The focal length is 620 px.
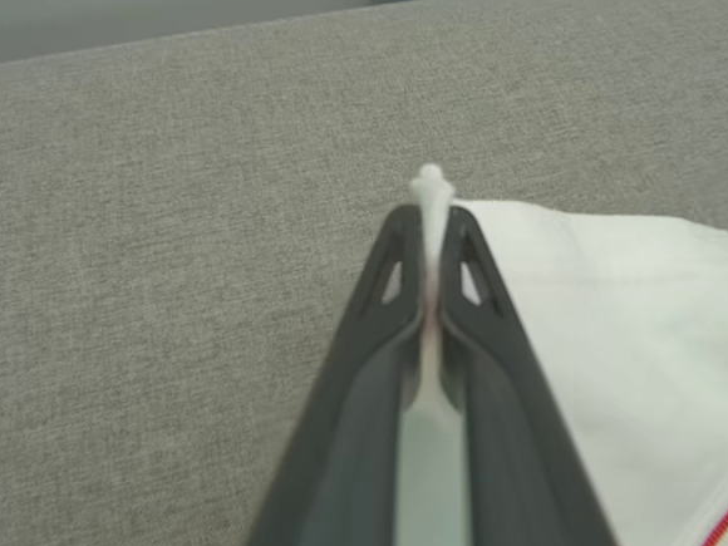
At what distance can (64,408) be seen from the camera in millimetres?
174

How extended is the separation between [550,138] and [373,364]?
0.551 ft

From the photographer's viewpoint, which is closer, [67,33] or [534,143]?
[534,143]

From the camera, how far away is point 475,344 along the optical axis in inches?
3.09

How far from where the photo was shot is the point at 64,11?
49.0 cm

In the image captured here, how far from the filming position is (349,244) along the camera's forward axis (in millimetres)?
196

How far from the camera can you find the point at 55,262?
0.191 metres

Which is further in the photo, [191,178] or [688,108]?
[688,108]

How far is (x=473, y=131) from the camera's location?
0.217m

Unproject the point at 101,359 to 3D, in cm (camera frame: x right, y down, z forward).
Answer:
(-7.2, 2.3, 17.9)

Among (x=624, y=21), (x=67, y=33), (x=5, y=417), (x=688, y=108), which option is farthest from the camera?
(x=67, y=33)

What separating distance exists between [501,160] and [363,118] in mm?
53

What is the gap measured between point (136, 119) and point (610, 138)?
0.567 feet

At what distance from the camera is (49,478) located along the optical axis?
0.167 meters

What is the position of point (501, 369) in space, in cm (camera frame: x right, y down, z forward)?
(1.7, 1.1, 7.4)

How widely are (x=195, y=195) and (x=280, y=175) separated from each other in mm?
28

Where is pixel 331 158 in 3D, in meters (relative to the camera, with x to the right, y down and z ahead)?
(-0.011, -0.040, 0.211)

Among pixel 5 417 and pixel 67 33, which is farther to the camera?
pixel 67 33

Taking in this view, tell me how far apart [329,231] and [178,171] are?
56 millimetres

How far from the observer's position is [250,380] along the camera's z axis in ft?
0.583

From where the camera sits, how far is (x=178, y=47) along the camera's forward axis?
0.241 metres

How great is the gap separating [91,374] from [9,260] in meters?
0.047

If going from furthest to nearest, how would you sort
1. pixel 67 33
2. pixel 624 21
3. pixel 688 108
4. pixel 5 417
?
1. pixel 67 33
2. pixel 624 21
3. pixel 688 108
4. pixel 5 417
